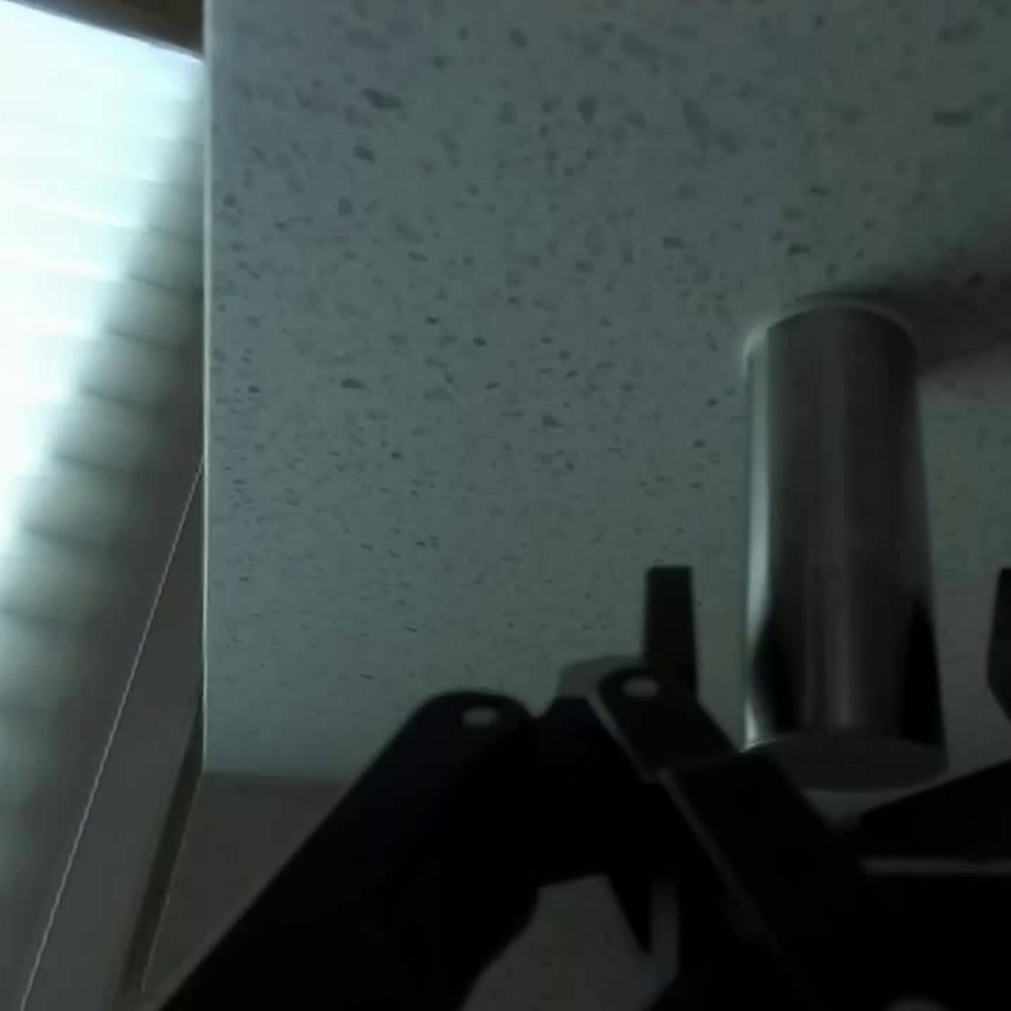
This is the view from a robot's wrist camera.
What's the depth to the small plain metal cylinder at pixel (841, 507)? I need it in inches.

6.5

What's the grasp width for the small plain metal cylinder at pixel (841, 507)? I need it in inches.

1.1

